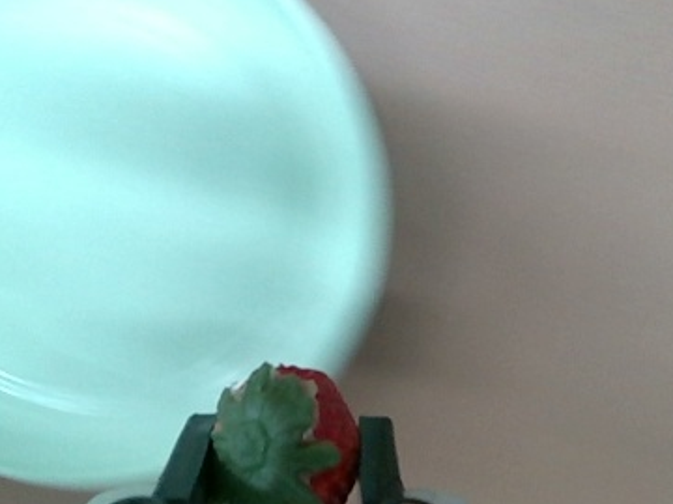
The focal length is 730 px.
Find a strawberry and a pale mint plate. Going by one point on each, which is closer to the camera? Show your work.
Strawberry: at (283, 437), depth ≈ 13.8 cm
Pale mint plate: at (58, 163), depth ≈ 24.1 cm
Comparison: 13.8 < 24.1
Closer: strawberry
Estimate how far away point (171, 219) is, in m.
0.25
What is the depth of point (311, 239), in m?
0.24
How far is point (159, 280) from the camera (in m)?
0.25
